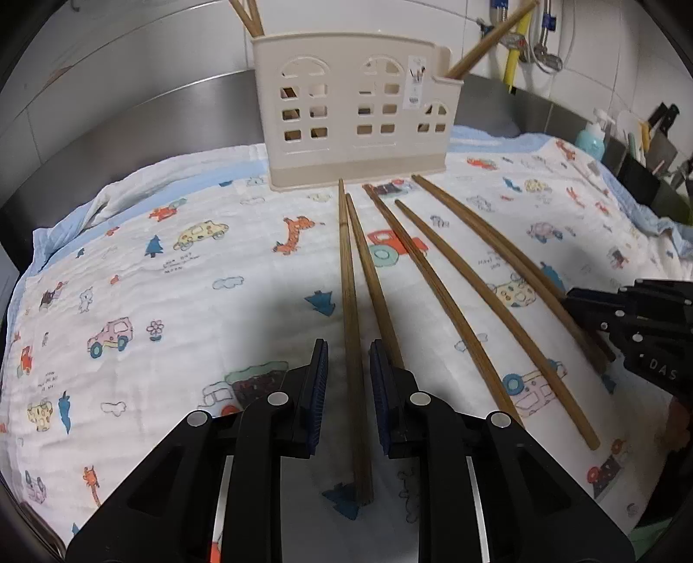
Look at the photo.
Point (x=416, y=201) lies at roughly 22.1 centimeters from the camera.
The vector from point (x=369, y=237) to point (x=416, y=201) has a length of 6.5 centimeters.
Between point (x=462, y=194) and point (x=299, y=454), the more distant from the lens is point (x=462, y=194).
